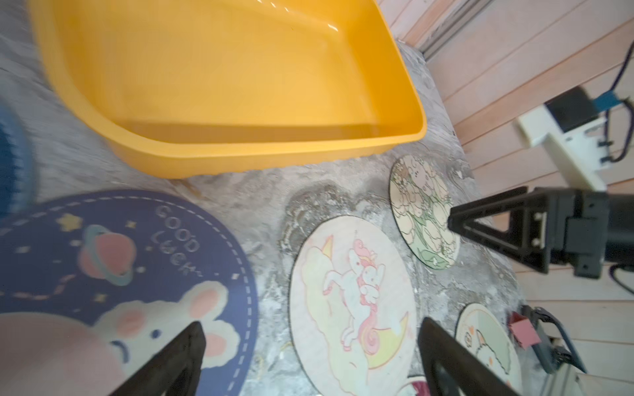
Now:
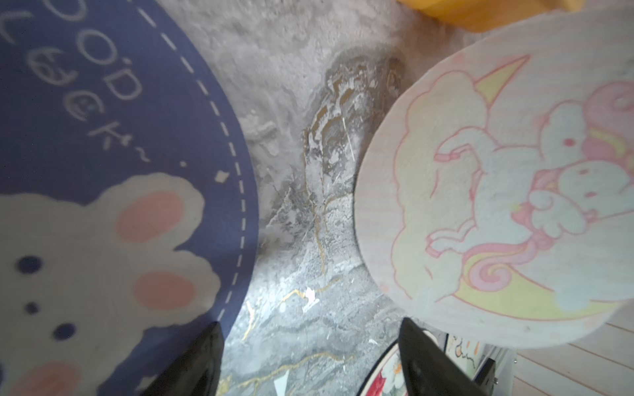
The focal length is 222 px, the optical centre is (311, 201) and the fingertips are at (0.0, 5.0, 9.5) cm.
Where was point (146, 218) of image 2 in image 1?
[201, 304]
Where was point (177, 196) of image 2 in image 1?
[214, 290]
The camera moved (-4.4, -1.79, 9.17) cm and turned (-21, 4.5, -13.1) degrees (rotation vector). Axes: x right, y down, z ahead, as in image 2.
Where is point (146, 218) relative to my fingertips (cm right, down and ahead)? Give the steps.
Match in image 1: (201, 304)
Lens distortion: small
Corrected for the turn = (201, 304) rotated by (21, -4.5, 13.1) degrees = (177, 191)
Shift in x = 177 − 146 = 31 px
Pixels from centre = 177 − 311 = -134 px
Depth = (focal length × move right − pixels from centre × move ahead) / shift = (222 × (-4.4) − (-134) × 9.17) / 31 = (-976.8 − (-1228.78)) / 31 = 251.98 / 31 = 8.1 cm
Right of the camera = (x − centre x) × depth / focal length = (146 − 311) × 8.1 / 222 = -6.0 cm
Down from the camera = (y − centre y) × depth / focal length = (218 − 201) × 8.1 / 222 = 0.6 cm
Offset = (right, down, depth) − fingertips = (-6.0, 0.6, 8.1) − (0.0, 5.0, 9.5) = (-6.0, -4.4, -1.4) cm
Would the fingertips close on that exact spot? no
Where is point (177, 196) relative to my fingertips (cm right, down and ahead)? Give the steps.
Match in image 1: (214, 290)
Lens distortion: small, but non-square pixels can throw off triangulation
Estimated depth ≈ 8.6 cm
Right of the camera = (x − centre x) × depth / focal length = (177 − 311) × 8.6 / 222 = -5.2 cm
Down from the camera = (y − centre y) × depth / focal length = (196 − 201) × 8.6 / 222 = -0.2 cm
Offset = (right, down, depth) − fingertips = (-5.2, -0.2, 8.6) − (0.0, 5.0, 9.5) = (-5.2, -5.2, -0.9) cm
Would the fingertips close on that exact spot? no
